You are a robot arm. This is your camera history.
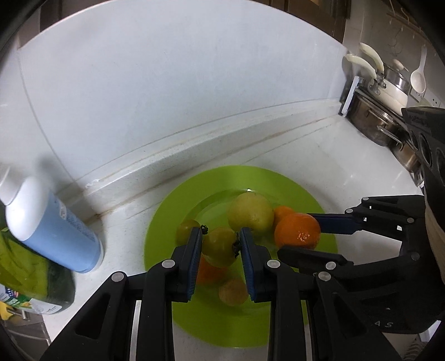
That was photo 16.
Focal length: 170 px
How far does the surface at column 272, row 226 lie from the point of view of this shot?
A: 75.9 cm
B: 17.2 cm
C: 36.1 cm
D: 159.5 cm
B
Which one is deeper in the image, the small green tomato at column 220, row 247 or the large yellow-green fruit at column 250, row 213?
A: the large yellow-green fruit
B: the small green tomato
A
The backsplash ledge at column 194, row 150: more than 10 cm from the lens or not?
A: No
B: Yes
B
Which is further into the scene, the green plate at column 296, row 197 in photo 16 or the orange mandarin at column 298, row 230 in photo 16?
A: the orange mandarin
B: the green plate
B
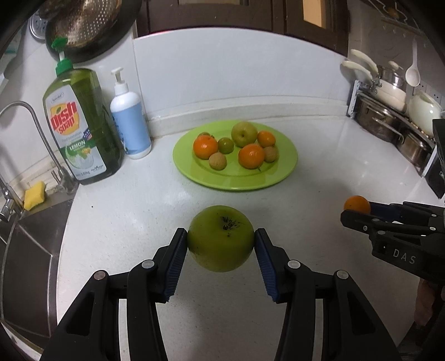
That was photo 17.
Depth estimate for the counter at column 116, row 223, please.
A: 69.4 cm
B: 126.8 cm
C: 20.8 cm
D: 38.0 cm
C
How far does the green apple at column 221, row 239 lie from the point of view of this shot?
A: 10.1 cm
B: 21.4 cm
A
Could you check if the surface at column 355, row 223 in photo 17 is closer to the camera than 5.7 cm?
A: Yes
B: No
B
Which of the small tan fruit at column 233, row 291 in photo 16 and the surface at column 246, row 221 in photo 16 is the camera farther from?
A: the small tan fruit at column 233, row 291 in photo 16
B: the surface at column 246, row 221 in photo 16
B
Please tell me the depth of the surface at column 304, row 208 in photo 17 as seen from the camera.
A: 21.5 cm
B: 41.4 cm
A
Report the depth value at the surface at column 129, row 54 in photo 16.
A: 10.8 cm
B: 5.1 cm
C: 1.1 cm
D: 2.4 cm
A
